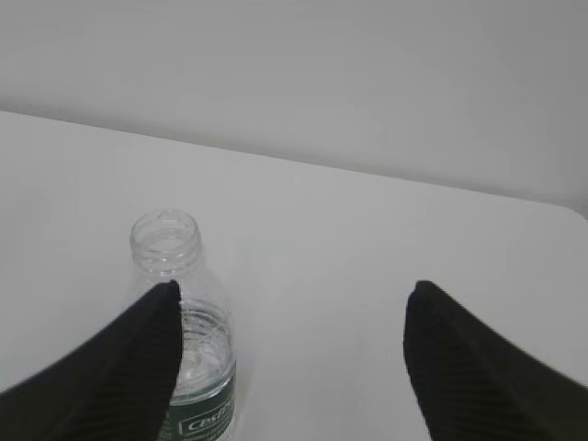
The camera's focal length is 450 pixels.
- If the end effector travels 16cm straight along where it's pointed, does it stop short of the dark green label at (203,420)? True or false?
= False
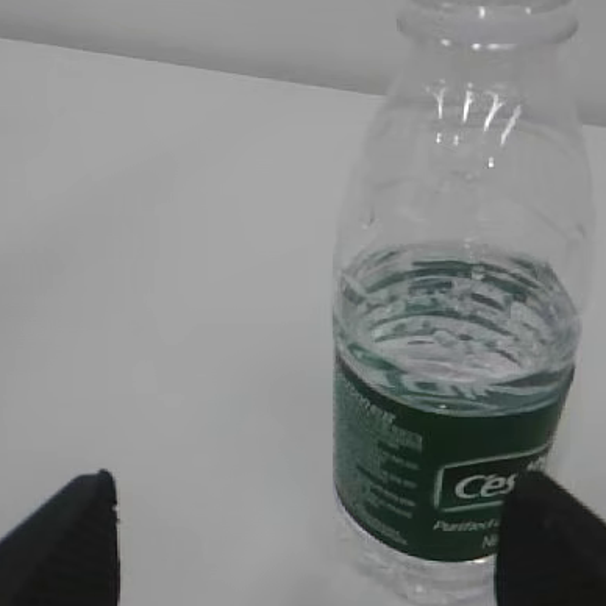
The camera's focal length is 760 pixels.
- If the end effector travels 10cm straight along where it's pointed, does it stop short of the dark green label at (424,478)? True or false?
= False
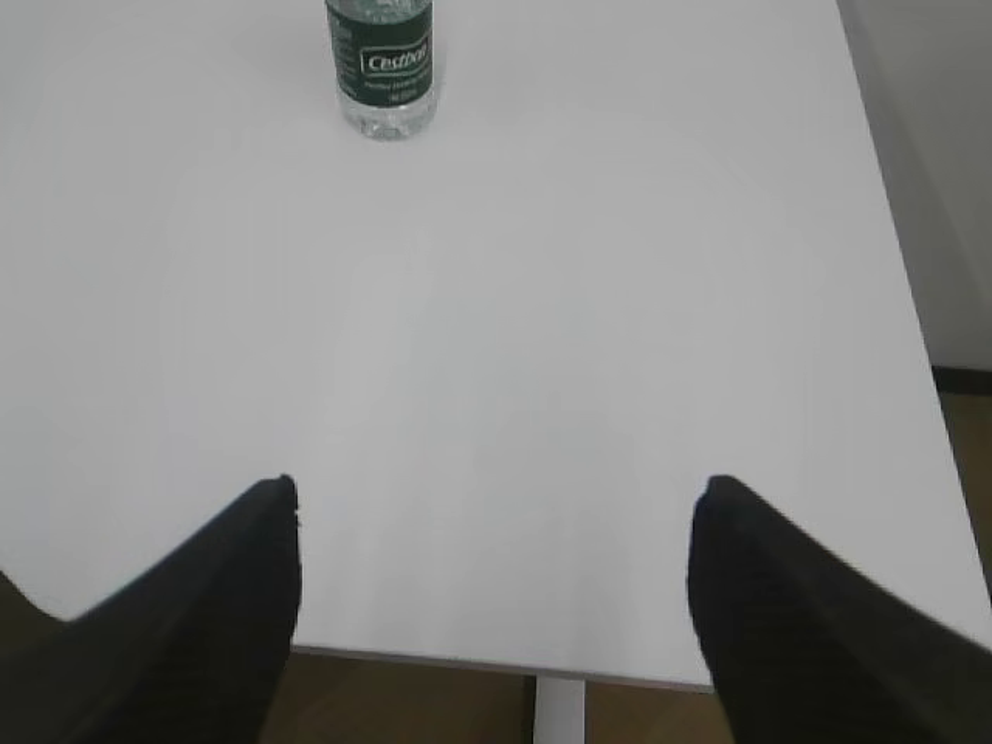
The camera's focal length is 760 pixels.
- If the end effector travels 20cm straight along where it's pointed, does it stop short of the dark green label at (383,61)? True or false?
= True
